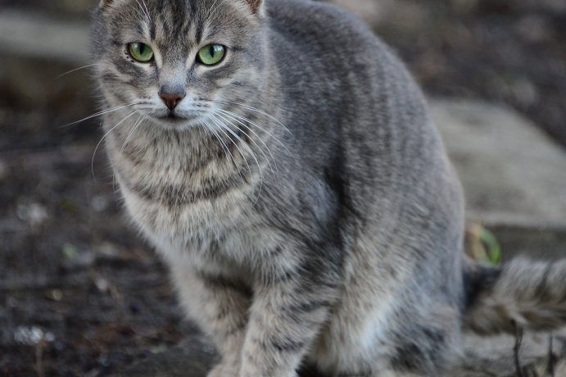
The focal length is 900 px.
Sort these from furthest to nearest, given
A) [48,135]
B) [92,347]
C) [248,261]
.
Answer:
[48,135] → [92,347] → [248,261]

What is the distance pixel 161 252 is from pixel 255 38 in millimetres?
704

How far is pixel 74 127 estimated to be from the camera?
550 cm

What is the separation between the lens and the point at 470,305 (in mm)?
2979

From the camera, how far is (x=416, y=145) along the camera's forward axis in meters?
2.80

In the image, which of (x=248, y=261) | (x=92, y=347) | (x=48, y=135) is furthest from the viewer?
(x=48, y=135)

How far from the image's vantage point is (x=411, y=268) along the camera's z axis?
2725 millimetres

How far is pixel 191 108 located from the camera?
2.38 metres

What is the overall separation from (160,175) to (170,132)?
0.42 ft

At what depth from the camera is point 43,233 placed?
14.1ft

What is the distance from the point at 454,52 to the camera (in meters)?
6.73

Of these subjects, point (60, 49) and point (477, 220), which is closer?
point (477, 220)

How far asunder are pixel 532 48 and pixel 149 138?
509cm

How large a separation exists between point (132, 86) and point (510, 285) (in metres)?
1.39

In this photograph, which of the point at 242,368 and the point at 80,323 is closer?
the point at 242,368

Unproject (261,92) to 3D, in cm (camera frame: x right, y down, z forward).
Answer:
(-6, -27, 256)

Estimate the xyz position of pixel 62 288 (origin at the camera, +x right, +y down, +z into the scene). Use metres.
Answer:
(-0.95, 0.43, 3.87)

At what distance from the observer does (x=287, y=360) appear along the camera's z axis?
8.31ft

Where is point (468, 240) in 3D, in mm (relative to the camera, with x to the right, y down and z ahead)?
(799, 223, 3847)

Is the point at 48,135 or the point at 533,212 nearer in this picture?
the point at 533,212

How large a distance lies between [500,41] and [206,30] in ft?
16.4

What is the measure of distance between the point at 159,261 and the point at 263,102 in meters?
1.84

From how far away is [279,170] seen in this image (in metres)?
2.50
